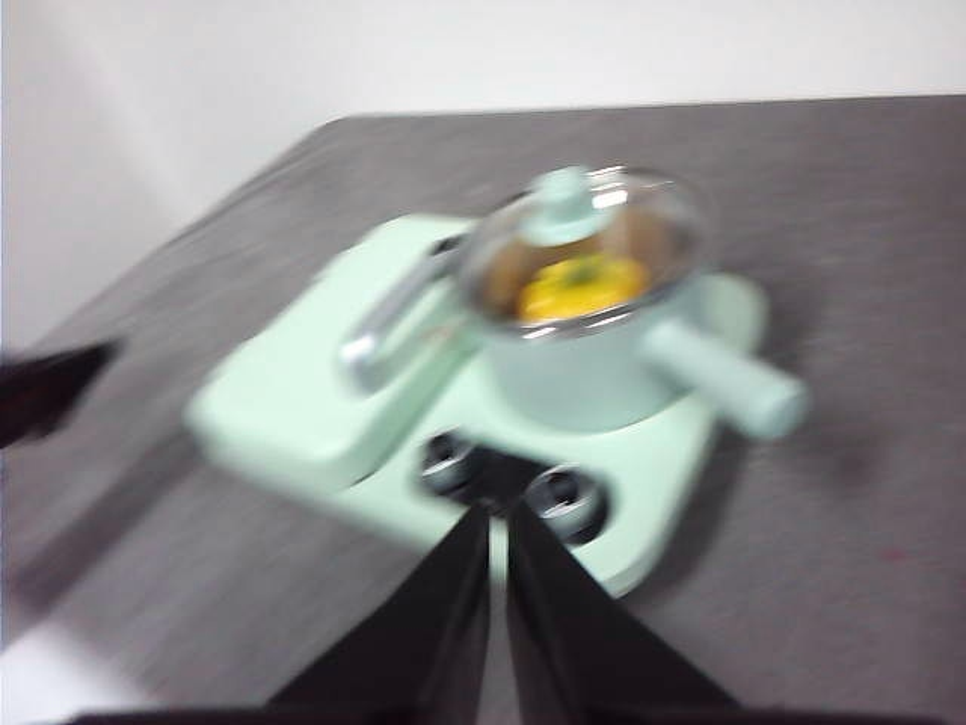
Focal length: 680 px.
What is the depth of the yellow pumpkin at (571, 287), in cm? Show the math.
True span ~ 8.7 cm
Opposite edges: (519, 300), (646, 269)
Span in pixels = sqrt((646 - 519)**2 + (300 - 269)**2) = 131 px
Distance from the camera = focal length * true span / span in pixels = 680 * 8.7 / 131 = 45.2 cm
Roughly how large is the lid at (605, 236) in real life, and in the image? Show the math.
True span ~ 15.6 cm
Opposite edges: (457, 286), (705, 203)
Span in pixels = sqrt((705 - 457)**2 + (286 - 203)**2) = 262 px
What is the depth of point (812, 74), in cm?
71.6
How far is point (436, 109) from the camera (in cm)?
100.5
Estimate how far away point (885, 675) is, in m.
0.33
